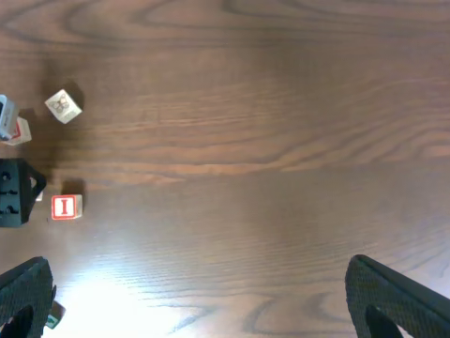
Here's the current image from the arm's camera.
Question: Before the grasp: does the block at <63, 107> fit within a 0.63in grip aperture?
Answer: No.

